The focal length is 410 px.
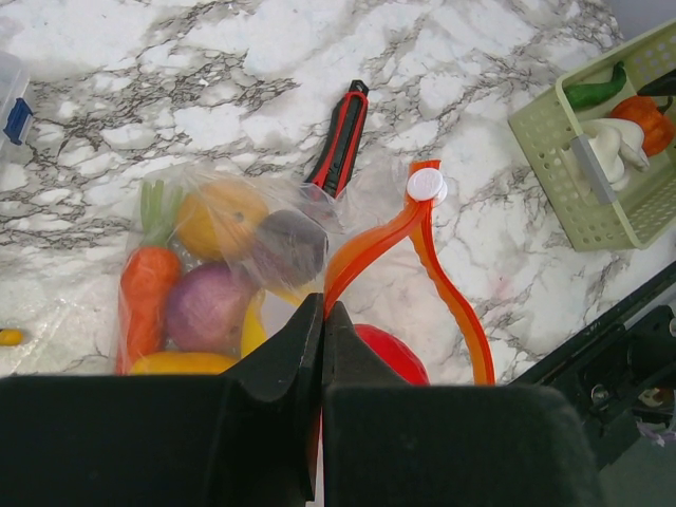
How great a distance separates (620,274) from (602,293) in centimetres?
4.7

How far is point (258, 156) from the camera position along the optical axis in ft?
1.25

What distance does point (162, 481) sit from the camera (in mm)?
28

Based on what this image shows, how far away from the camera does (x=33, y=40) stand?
327 mm

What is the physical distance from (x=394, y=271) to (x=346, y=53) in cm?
23.7

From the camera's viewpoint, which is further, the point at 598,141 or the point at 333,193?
the point at 598,141

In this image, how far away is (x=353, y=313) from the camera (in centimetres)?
39.5

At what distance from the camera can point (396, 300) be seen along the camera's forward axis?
0.41m

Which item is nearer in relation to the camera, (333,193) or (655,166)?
(333,193)

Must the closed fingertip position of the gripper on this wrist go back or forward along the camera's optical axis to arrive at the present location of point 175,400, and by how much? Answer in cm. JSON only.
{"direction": "back", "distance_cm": 11.8}

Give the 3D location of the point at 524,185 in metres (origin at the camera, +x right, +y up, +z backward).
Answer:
(0.225, 0.090, -0.505)

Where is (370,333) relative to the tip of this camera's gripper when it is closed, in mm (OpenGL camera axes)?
(24, -25, -93)

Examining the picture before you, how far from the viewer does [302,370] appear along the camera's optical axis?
0.270ft

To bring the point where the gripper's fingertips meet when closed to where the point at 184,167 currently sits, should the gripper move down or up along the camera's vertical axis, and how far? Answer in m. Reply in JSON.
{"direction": "up", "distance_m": 0.097}

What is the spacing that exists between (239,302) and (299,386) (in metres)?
0.22

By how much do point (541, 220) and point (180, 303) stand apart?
0.43m

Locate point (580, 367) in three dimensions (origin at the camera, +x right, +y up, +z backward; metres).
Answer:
(0.289, -0.131, -0.494)

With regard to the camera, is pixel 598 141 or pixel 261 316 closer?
pixel 261 316

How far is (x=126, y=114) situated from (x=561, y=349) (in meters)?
0.52

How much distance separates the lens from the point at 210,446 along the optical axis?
0.116 feet

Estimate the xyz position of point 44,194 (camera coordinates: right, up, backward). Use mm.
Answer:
(-227, 49, -314)

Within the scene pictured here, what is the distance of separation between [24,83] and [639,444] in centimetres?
72.8

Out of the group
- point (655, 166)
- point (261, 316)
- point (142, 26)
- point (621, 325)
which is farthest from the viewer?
point (655, 166)

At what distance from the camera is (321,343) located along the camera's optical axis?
10.4 centimetres

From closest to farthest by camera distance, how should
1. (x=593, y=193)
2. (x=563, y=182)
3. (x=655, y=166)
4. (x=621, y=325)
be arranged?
1. (x=593, y=193)
2. (x=563, y=182)
3. (x=621, y=325)
4. (x=655, y=166)

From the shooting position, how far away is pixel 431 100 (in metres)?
0.47

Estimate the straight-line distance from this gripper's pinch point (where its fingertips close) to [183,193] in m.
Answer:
0.23
